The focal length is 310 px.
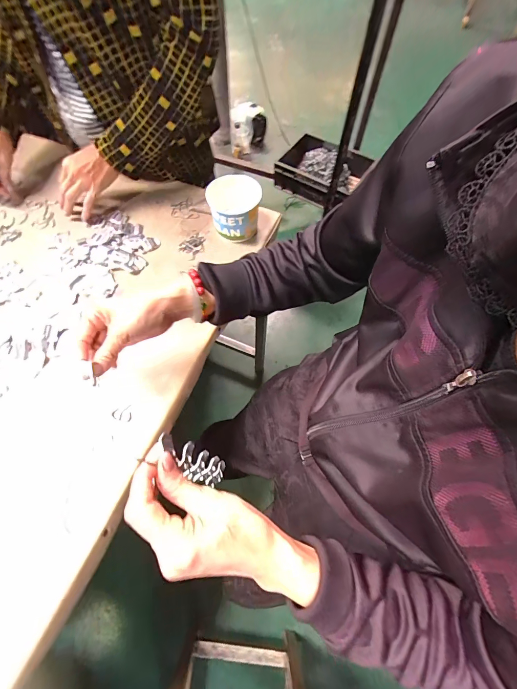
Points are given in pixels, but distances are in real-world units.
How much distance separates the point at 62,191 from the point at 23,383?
0.348m

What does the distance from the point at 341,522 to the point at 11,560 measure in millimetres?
391

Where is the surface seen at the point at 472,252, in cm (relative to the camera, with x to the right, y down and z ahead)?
(10.8, -4.6, 15.8)

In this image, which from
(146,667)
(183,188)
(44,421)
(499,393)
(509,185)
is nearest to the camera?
(509,185)

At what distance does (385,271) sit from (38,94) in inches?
29.20

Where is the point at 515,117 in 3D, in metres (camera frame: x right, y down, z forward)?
(0.118, -0.105, 0.145)

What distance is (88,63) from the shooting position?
0.494 meters

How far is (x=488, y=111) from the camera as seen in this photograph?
179 millimetres

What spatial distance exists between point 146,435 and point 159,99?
0.517 meters

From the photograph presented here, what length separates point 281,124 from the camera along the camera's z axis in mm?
2025

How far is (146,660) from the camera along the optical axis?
3.093ft

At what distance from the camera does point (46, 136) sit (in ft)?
2.332

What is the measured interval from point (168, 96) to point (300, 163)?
2.975 feet

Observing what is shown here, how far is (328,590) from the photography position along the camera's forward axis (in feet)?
0.775

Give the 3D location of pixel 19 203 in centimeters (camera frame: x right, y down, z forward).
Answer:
(-47.0, -27.6, 61.7)

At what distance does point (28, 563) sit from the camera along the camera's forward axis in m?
0.364

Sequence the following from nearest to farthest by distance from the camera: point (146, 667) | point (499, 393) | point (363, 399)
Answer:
1. point (499, 393)
2. point (363, 399)
3. point (146, 667)

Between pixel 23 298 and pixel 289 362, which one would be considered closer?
pixel 23 298

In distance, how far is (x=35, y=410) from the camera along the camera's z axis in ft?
1.439

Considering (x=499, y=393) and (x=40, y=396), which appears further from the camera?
(x=40, y=396)

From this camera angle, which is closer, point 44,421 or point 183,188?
point 44,421

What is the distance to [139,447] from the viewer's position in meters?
0.429

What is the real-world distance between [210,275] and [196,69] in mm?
351
